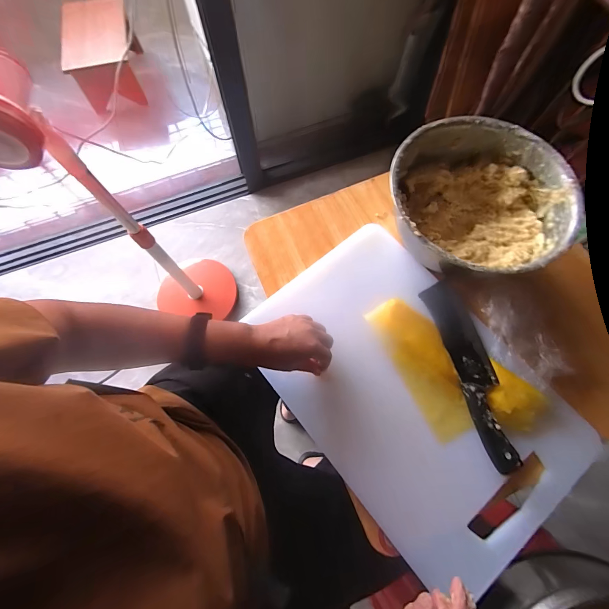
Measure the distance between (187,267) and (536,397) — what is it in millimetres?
999

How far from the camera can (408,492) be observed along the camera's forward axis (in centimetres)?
42.9

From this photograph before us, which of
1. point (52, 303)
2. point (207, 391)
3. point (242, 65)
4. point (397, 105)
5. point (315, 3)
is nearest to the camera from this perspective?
point (52, 303)

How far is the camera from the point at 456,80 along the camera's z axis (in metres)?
0.93

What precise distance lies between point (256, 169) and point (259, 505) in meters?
1.18

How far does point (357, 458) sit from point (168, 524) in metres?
0.30

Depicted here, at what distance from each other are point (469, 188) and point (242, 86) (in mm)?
1376

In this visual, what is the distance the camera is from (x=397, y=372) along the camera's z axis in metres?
0.47

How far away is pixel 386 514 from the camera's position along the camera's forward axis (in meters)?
0.42

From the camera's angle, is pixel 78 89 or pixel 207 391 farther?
pixel 78 89

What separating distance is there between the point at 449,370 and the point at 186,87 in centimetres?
163.1

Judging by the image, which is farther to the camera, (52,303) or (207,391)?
(207,391)

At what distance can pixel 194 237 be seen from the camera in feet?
3.81

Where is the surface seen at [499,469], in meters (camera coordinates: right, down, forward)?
(0.265, 0.225, 0.420)

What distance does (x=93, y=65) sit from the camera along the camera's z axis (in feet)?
4.03

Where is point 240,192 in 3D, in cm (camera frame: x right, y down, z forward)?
(-25.4, -44.3, 122.2)

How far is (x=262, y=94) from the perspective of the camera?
4.627 ft

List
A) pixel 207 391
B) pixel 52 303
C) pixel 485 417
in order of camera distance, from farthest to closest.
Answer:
pixel 207 391 → pixel 485 417 → pixel 52 303

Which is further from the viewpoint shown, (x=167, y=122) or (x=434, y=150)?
(x=167, y=122)

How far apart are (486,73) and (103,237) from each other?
1368mm

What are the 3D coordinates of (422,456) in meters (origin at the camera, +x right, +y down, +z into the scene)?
(0.168, 0.218, 0.443)

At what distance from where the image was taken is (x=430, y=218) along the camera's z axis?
1.713 feet

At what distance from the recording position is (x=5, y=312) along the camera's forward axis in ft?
0.85
